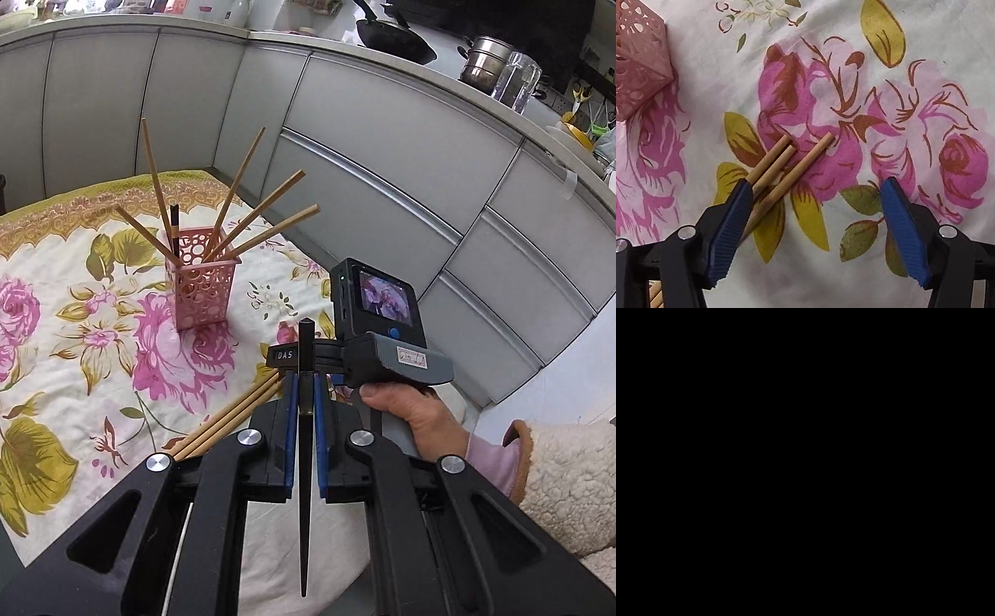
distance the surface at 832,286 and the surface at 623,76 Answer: 7.1 inches.
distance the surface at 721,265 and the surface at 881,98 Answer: 4.3 inches.
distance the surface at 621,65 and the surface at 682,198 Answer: 3.7 inches.
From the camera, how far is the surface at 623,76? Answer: 4.9 inches.
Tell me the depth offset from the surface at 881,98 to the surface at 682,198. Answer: 1.0 inches.
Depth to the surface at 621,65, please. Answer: 4.5 inches.
